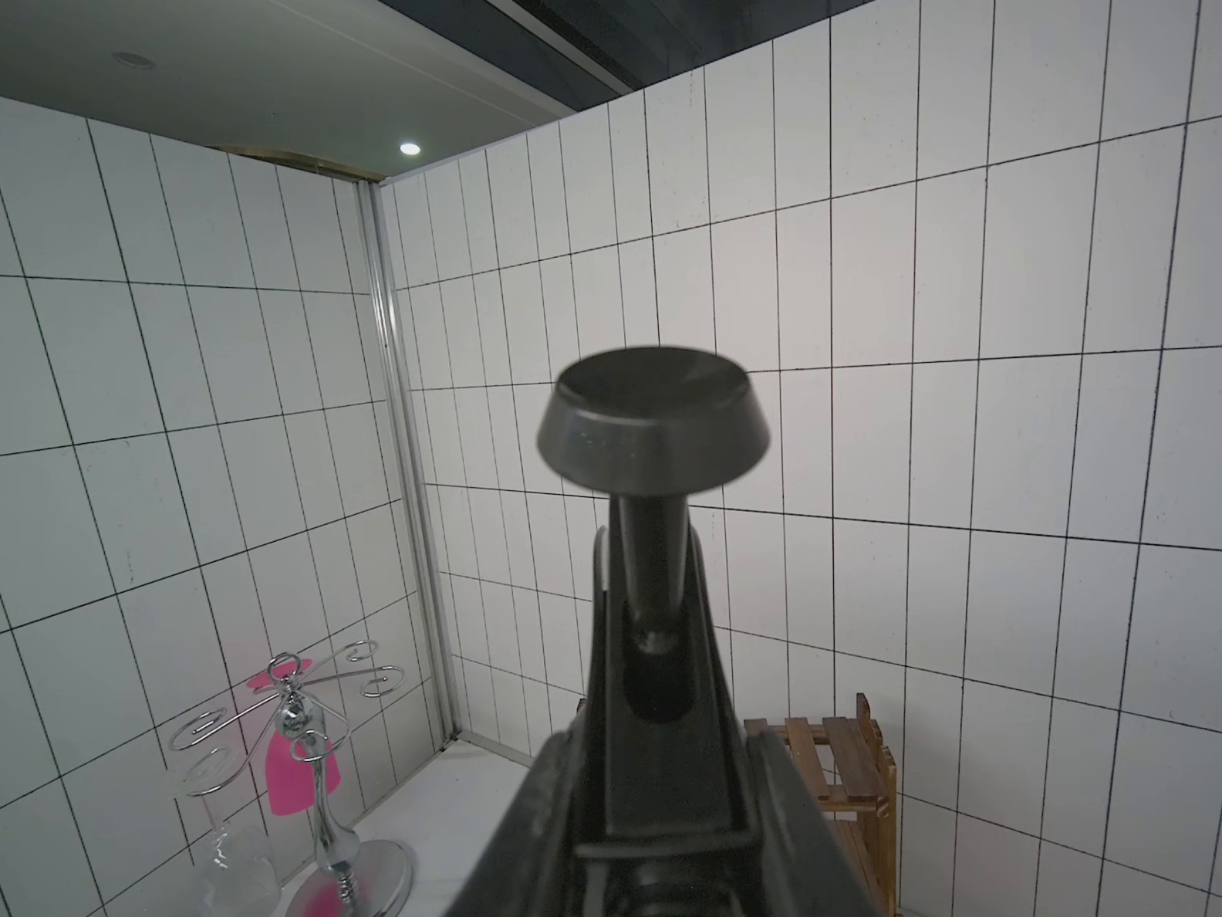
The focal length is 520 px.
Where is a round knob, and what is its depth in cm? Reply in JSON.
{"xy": [651, 422], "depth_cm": 6.9}
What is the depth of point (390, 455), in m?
0.931
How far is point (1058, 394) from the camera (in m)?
0.471
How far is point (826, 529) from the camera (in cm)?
60.5
